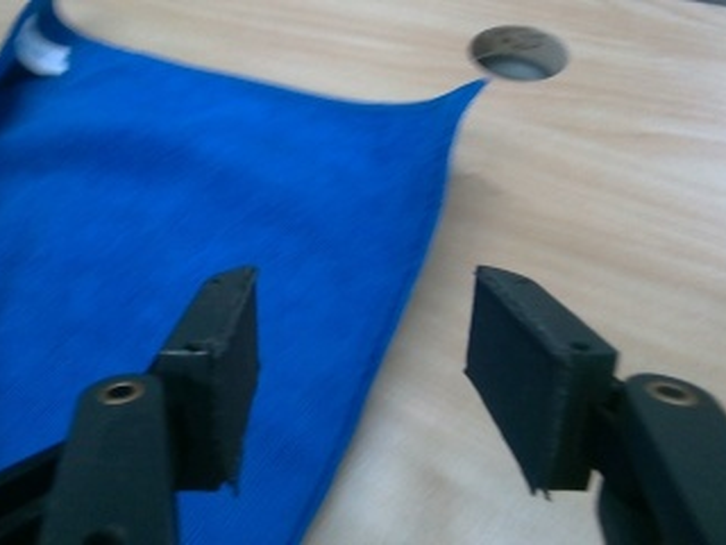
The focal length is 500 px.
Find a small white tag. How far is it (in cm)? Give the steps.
Pixel: (41, 55)
Edge pixels: (21, 33), (62, 71)
Size in the image = √((62 - 21)² + (71 - 33)²) = 56 px
True size ≈ 3.0 cm
Depth = focal length · true size / size in the image = 500 · 3.0 / 56 = 26.8 cm
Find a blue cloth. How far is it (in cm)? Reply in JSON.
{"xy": [55, 196], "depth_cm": 21.4}
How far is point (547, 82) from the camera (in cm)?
24.1
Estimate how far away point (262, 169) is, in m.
0.216
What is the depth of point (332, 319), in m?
0.175
